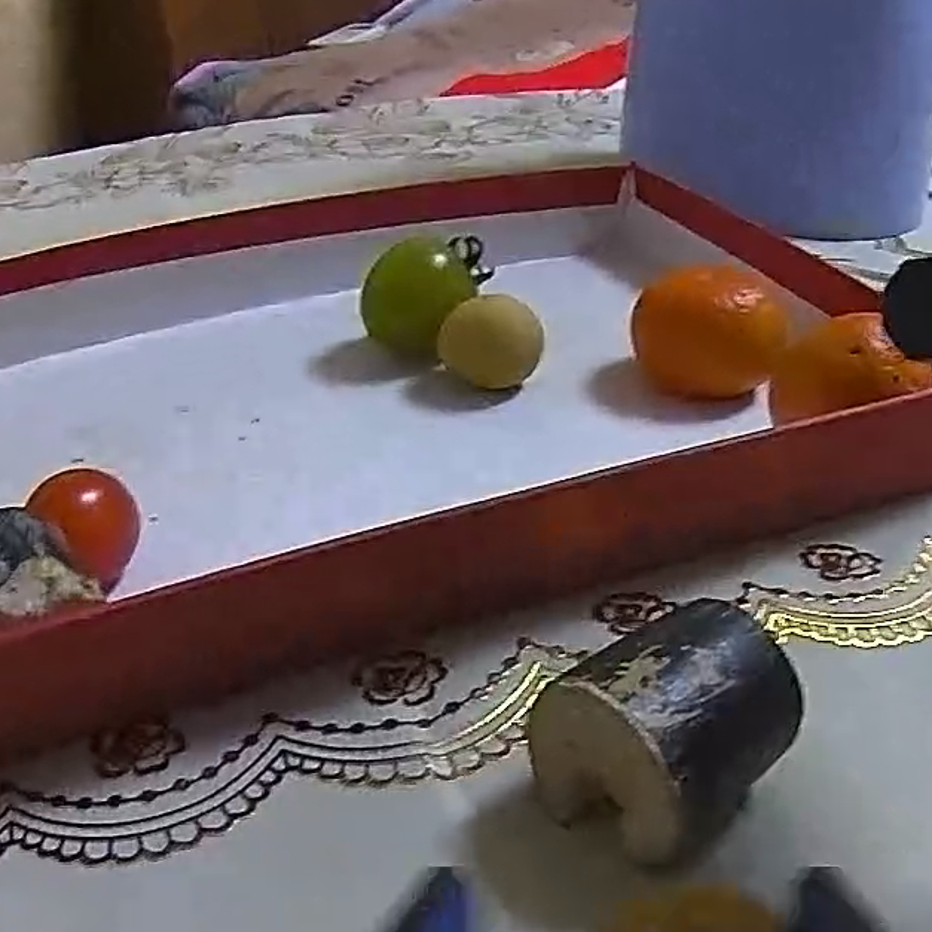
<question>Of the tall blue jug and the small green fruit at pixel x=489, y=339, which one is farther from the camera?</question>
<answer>tall blue jug</answer>
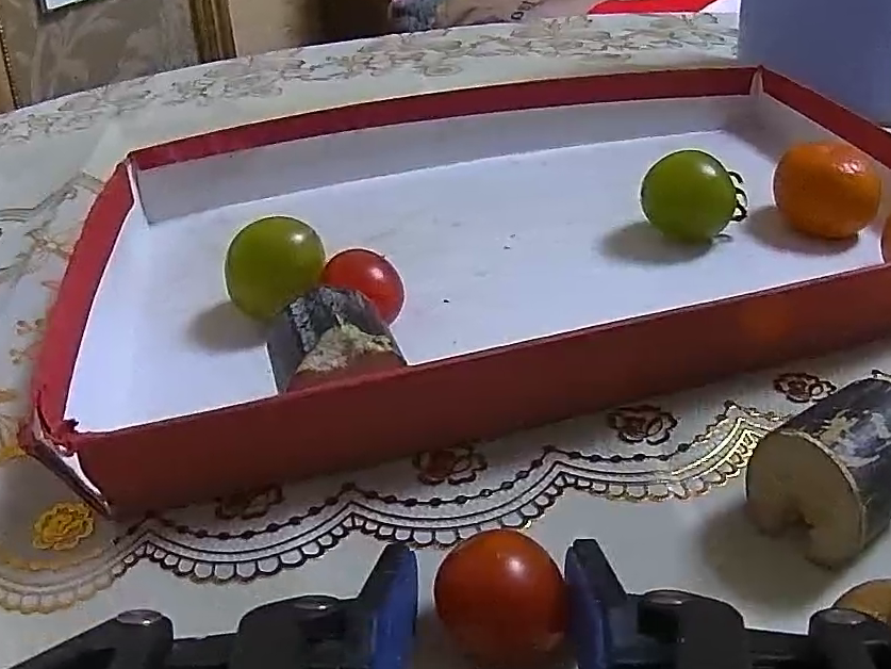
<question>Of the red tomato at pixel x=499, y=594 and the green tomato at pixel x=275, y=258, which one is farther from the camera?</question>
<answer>green tomato</answer>
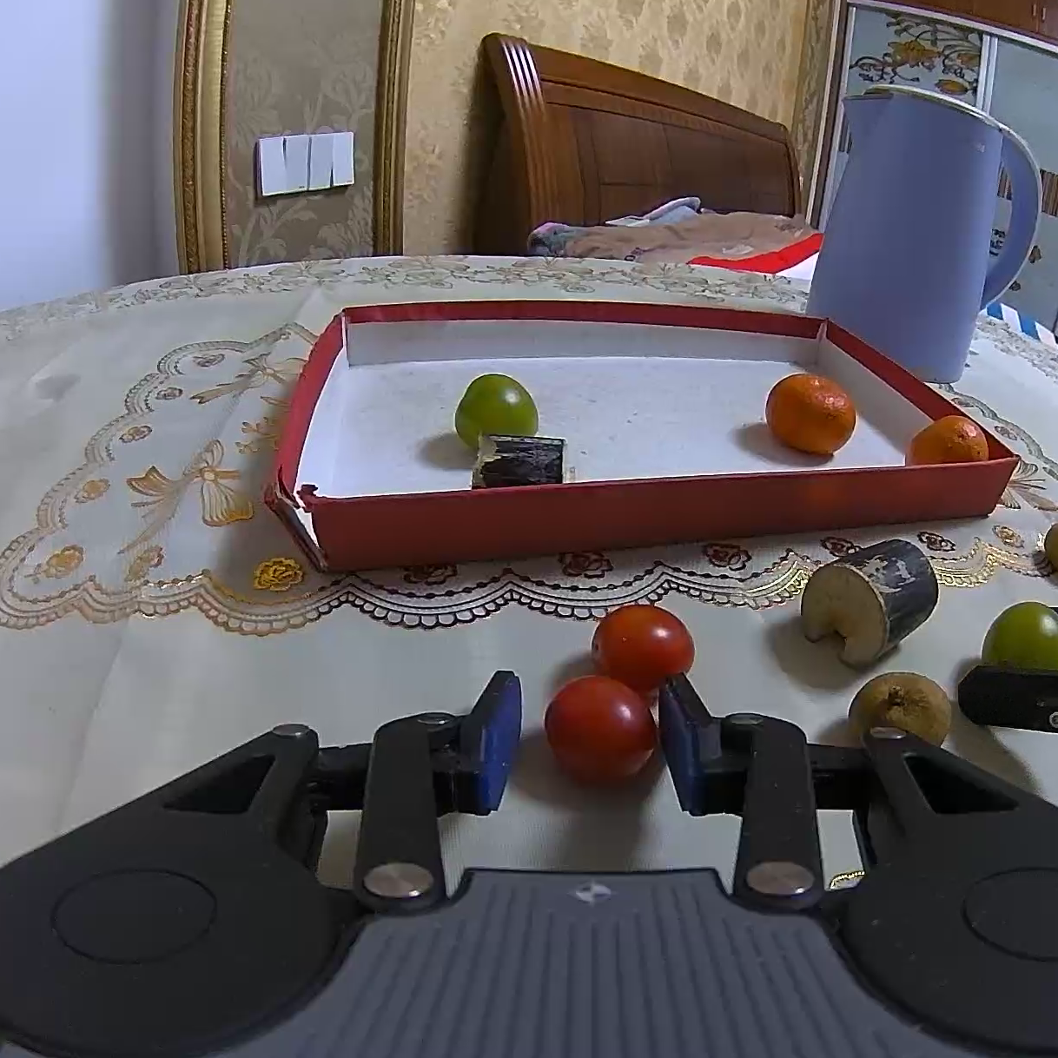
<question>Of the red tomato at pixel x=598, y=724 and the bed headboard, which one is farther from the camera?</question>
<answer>bed headboard</answer>
